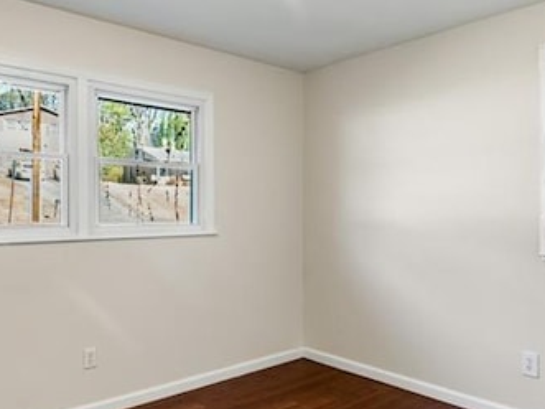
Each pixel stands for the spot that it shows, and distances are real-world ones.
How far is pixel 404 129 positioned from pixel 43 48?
222cm

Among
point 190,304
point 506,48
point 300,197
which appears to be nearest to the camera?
point 506,48

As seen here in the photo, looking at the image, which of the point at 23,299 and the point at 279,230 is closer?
the point at 23,299

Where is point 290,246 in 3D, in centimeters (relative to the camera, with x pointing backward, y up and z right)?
(-417, -36, 17)

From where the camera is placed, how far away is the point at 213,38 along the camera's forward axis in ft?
11.5

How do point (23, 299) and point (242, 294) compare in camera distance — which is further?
point (242, 294)

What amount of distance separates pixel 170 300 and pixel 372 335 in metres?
1.46

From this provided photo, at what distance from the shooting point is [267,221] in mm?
4017

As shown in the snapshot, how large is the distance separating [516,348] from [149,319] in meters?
2.30

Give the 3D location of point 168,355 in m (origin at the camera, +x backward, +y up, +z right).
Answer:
(-3.42, -1.02, -0.68)

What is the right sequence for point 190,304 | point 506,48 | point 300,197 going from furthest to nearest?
1. point 300,197
2. point 190,304
3. point 506,48

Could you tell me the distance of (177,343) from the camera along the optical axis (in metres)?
3.46

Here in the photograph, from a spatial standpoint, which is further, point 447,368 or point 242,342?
point 242,342

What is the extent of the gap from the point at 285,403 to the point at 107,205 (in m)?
1.70

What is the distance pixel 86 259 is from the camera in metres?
3.14

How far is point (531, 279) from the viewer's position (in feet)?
8.77

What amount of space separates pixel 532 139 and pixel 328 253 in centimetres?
181

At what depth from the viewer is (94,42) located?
10.6 feet

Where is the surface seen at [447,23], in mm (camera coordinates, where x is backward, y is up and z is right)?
(-3075, 1100, 1081)

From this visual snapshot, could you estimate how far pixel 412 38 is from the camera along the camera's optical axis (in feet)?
11.0

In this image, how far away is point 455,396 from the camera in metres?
3.01

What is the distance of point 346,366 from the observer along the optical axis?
3794mm

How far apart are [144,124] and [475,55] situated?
2.17m
